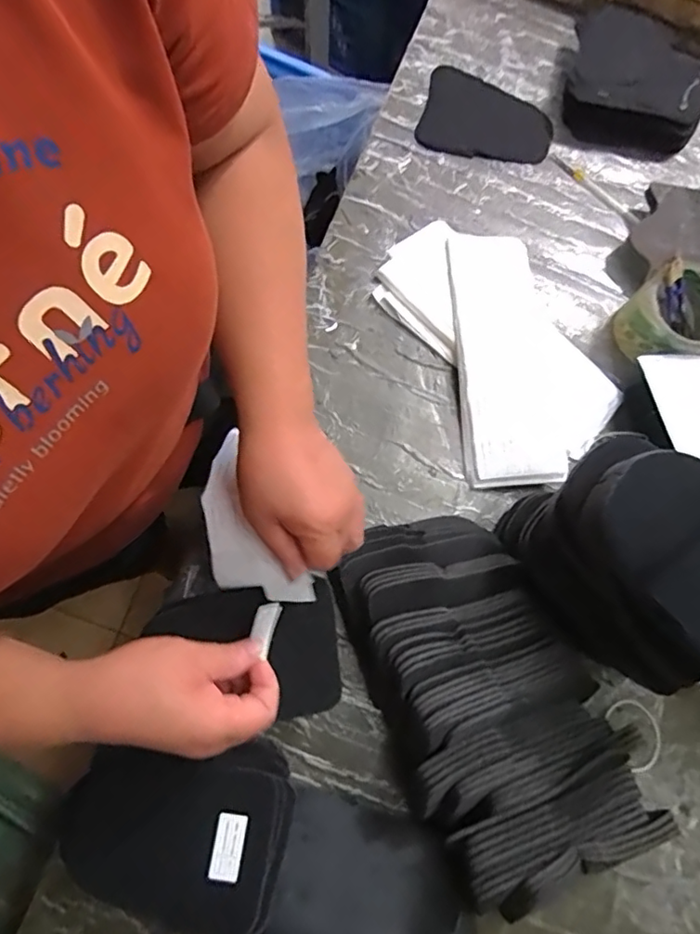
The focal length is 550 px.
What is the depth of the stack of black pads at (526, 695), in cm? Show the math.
Endpoints: (380, 525), (567, 882)
True span ≈ 33.1 cm
Apparent span = √((567 − 380)² + (882 − 525)²) = 403 px
Depth = focal length × true span ÷ apparent span = 550 × 33.1 ÷ 403 = 45.2 cm
